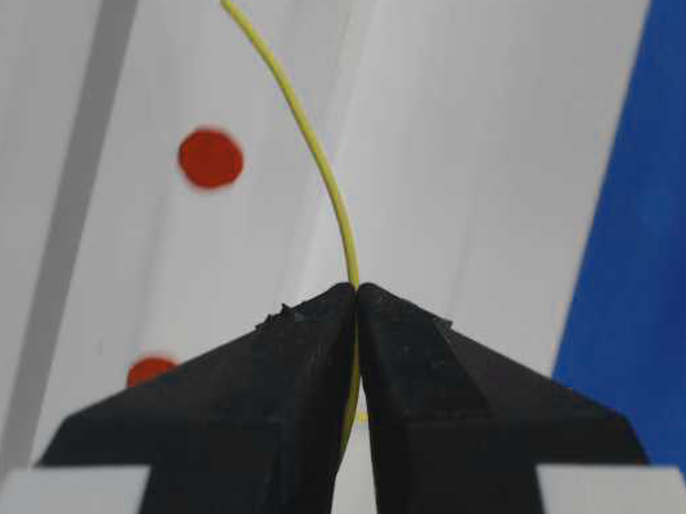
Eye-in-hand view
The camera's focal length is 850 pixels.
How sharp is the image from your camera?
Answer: Rather soft and slightly blurry
What distance separates the surface at (24,246) from the spot seen at (493,122)? In millimeters, please. No need to be exact. Just the number.
Answer: 143
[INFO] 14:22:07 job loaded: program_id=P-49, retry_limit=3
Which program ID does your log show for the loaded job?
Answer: The log shows program ID P-49.
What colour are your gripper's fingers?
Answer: The gripper's fingers are black, with pale patches at the bottom edge of the view.
Along the viewing direction, how far away is the surface at (542,341)? In millimeters, please. No need to be exact. Just the number.
Answer: 265
Let me know the depth of the spot seen at (493,122). In millimeters, please. No need to be exact. Just the number.
Answer: 261
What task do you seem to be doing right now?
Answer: I seem to be gripping a thin, flexible strand, perhaps to move or route it.
